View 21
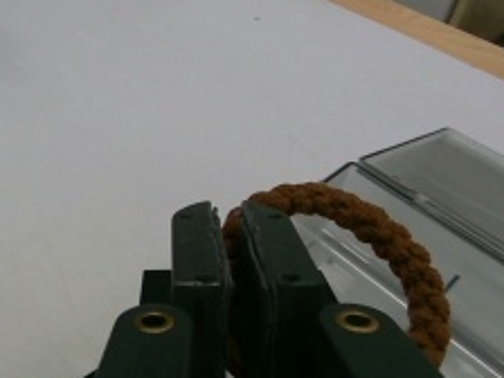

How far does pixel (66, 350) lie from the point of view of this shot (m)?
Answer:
Roughly 0.185 meters
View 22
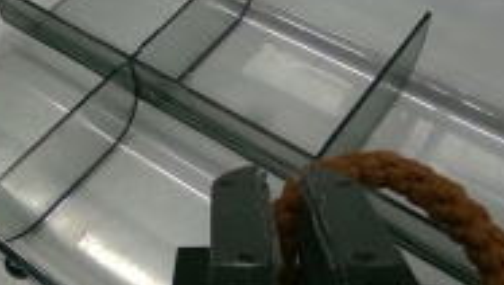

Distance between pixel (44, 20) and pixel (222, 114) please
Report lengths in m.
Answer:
Roughly 0.065 meters
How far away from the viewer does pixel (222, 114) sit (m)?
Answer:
Roughly 0.150 meters
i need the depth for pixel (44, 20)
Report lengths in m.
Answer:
Roughly 0.173 meters
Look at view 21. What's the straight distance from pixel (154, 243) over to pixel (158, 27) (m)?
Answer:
Roughly 0.217 meters
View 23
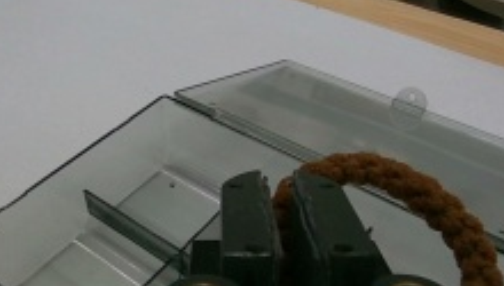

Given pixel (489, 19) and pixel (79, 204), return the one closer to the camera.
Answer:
Pixel (79, 204)
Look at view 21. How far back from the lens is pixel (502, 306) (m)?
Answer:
Roughly 0.204 meters
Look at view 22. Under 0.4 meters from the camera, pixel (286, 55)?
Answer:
Yep
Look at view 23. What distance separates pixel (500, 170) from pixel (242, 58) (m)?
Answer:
Roughly 0.185 meters
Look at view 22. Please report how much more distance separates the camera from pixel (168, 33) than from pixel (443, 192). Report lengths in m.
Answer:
Roughly 0.070 meters
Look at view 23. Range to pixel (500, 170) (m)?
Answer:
Roughly 0.279 meters
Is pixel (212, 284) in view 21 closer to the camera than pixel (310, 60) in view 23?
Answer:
Yep
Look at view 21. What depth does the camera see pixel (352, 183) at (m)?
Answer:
Roughly 0.224 meters
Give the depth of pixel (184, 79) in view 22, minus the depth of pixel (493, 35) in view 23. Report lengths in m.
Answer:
-0.244 meters
